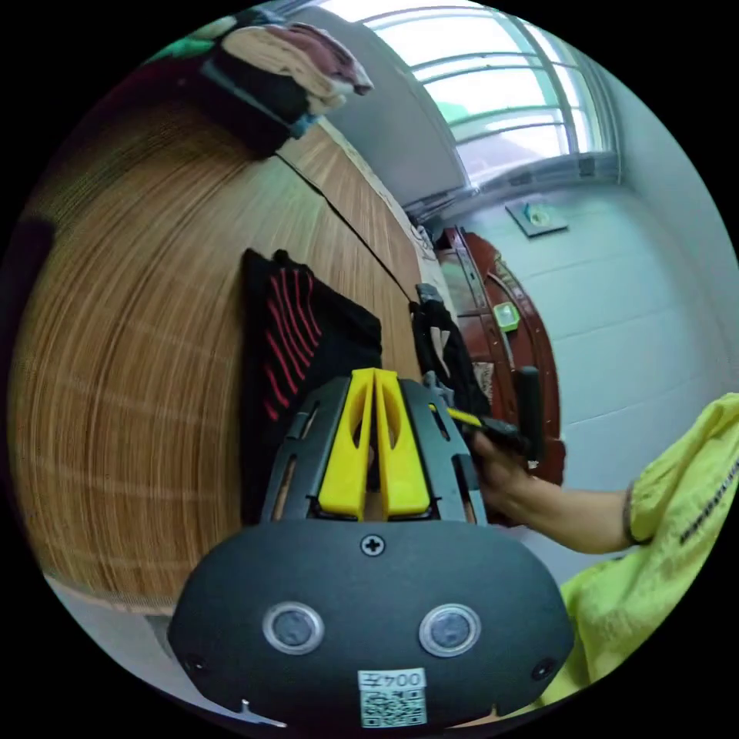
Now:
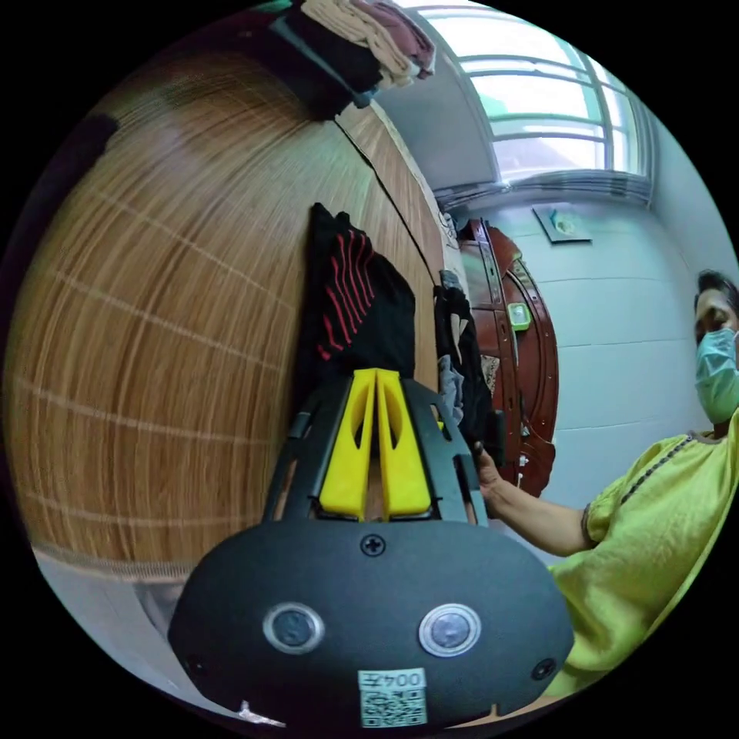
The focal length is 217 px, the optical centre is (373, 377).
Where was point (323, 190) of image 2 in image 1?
[263, 231]
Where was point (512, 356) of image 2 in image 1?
[505, 358]
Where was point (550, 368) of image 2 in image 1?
[547, 364]
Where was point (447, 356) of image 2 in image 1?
[431, 371]
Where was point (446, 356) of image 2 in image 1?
[430, 372]
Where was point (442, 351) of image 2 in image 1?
[425, 367]
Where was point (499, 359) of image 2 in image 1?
[493, 363]
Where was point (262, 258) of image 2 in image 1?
[194, 318]
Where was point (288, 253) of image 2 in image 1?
[221, 307]
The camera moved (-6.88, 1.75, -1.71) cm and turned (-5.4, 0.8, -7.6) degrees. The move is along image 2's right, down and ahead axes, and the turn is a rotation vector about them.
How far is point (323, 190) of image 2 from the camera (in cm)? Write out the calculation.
In image 1: (263, 231)
Lens distortion: too large to triangulate
Depth ~ 26.7 cm
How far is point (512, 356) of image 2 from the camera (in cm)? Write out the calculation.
In image 1: (505, 358)
Lens distortion: too large to triangulate
Depth ~ 120.5 cm
